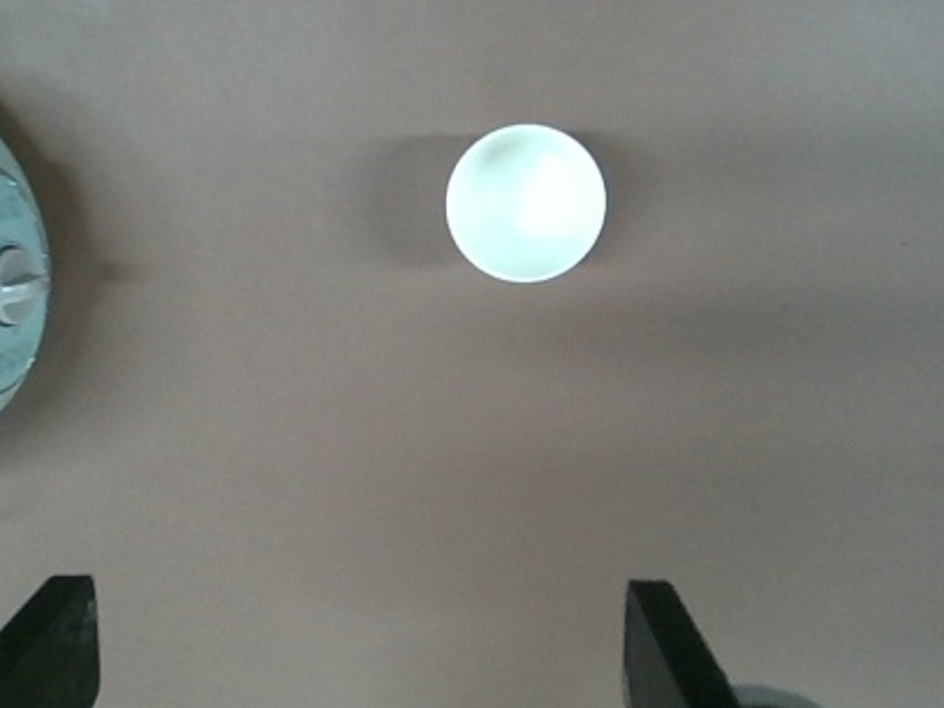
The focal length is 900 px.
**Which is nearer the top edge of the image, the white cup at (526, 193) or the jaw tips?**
The white cup at (526, 193) is closer to the top edge than the jaw tips.

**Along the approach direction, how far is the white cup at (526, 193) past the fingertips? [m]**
0.325 m or so.

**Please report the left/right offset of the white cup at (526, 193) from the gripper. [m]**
0.068 m right, more or less.

